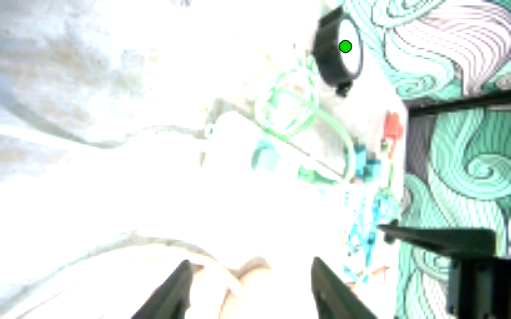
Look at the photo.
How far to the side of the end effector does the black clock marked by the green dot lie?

Right: 176 millimeters.

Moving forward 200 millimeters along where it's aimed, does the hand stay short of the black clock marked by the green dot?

Yep.

